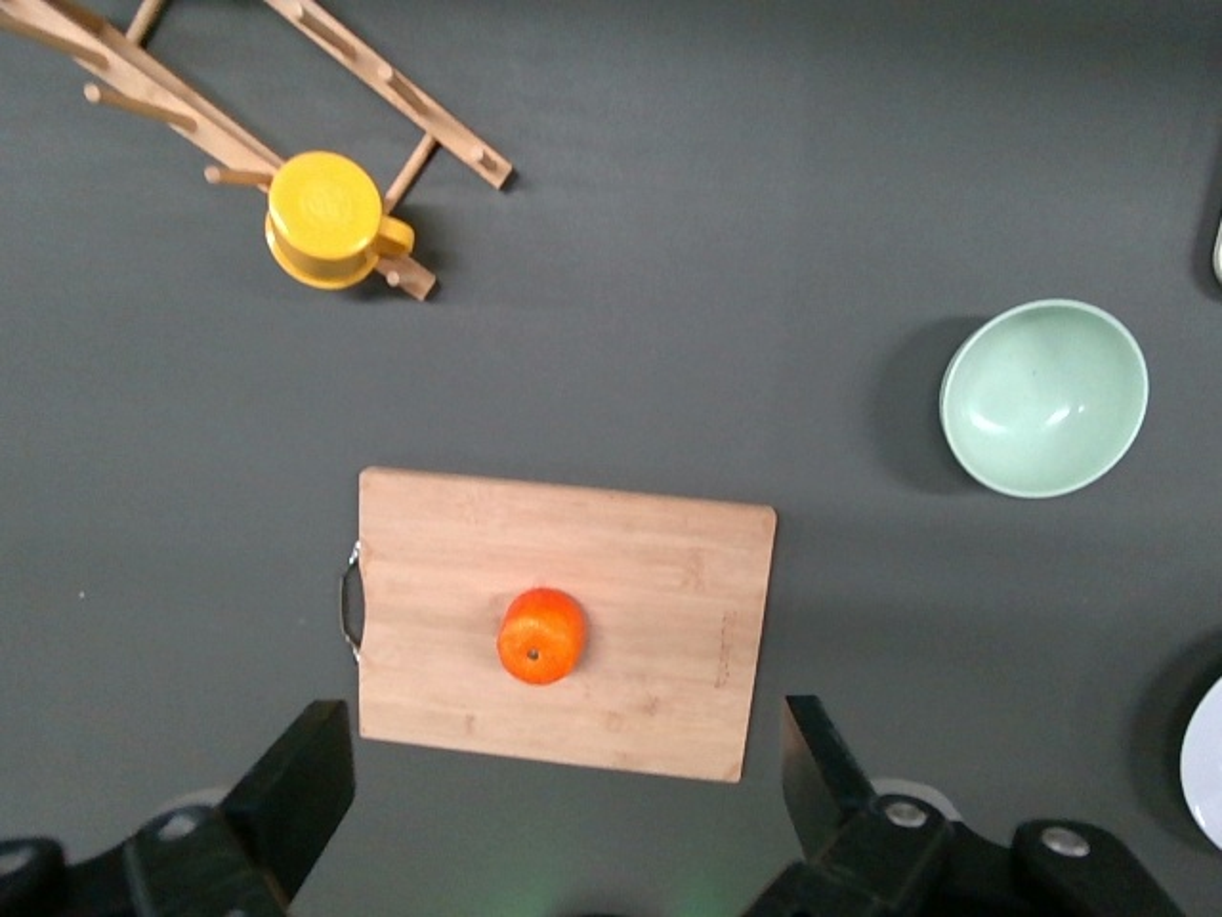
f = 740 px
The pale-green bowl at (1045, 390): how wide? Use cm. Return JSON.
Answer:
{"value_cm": 13.5}
